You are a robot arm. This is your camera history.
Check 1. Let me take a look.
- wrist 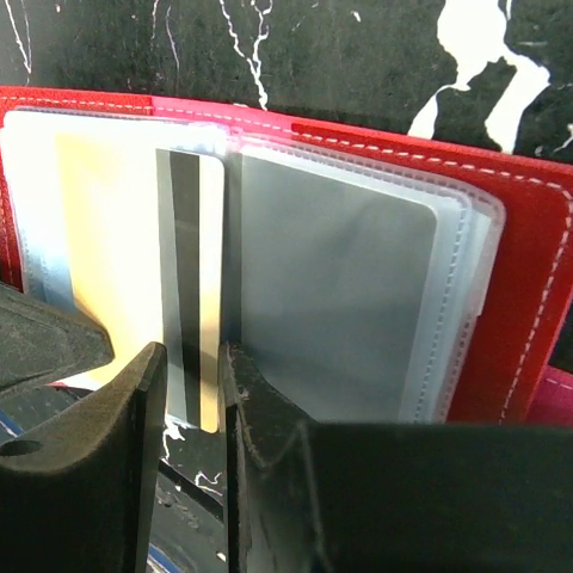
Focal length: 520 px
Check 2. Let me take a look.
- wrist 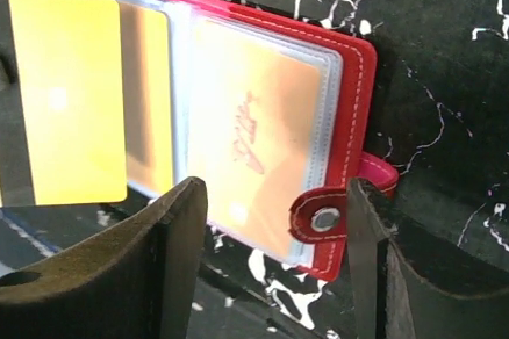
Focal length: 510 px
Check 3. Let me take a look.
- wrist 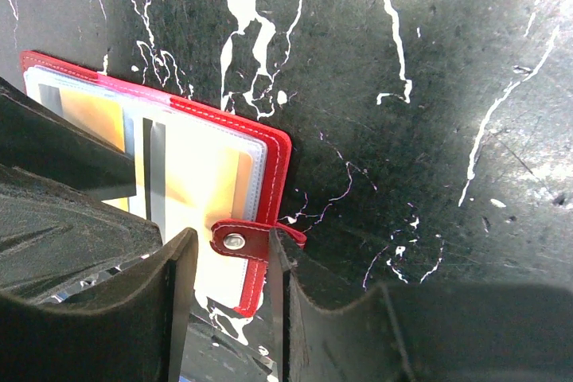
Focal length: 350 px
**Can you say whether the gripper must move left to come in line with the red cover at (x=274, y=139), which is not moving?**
nope

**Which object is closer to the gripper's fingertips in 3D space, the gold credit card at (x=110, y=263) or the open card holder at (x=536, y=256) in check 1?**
the gold credit card

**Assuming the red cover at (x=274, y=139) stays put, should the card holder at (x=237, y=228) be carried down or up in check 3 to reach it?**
up

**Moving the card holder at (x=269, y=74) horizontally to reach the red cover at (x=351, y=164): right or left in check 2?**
right

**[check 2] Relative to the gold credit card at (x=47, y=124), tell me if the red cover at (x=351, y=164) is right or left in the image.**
right

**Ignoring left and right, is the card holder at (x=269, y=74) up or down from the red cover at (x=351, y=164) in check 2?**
up

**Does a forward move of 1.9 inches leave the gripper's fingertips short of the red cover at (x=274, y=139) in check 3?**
nope

